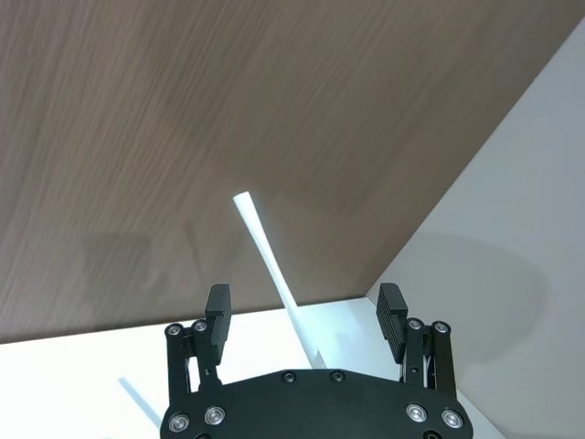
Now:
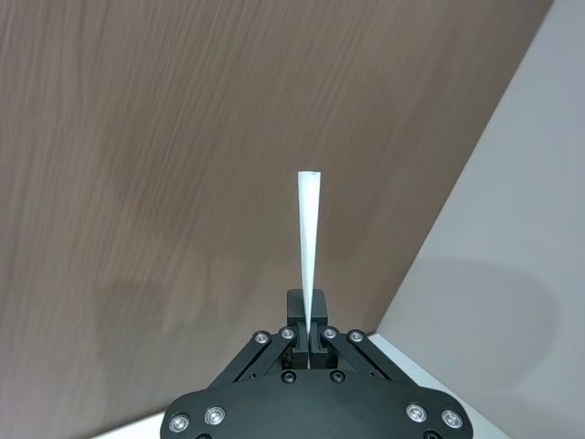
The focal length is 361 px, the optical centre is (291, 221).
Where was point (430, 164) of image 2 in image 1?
[435, 139]
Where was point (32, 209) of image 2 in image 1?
[55, 127]
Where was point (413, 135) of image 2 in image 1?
[421, 107]
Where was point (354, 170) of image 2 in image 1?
[360, 134]
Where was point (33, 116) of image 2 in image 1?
[63, 32]
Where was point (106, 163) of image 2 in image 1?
[126, 90]
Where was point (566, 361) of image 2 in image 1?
[547, 342]
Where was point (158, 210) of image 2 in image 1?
[171, 146]
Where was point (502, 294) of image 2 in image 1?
[493, 275]
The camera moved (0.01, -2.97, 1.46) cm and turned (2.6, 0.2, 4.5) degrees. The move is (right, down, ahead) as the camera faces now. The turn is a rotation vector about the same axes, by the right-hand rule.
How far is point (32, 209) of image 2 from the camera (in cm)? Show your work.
Same point in image 1: (55, 127)
Lens distortion: small
Corrected for the turn = (55, 127) rotated by (-2.6, -0.2, -4.5) degrees = (49, 163)
Shift in y = 163 - 209 = -46 px
Pixels from centre = 163 - 221 = -58 px
Depth = (focal length · move down - pixels from centre · move ahead) / shift = (361 · (-2.97) - (-58) · 1.46) / (-46) = (-1072.17 - (-84.68)) / (-46) = -987.49 / (-46) = 21.5 cm
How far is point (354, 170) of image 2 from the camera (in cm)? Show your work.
Same point in image 1: (360, 134)
Lens distortion: small
Corrected for the turn = (360, 134) rotated by (-2.6, -0.2, -4.5) degrees = (352, 146)
Shift in y = 146 - 170 = -24 px
Pixels from centre = 146 - 221 = -75 px
Depth = (focal length · move down - pixels from centre · move ahead) / shift = (361 · (-2.97) - (-75) · 1.46) / (-24) = (-1072.17 - (-109.5)) / (-24) = -962.67 / (-24) = 40.1 cm
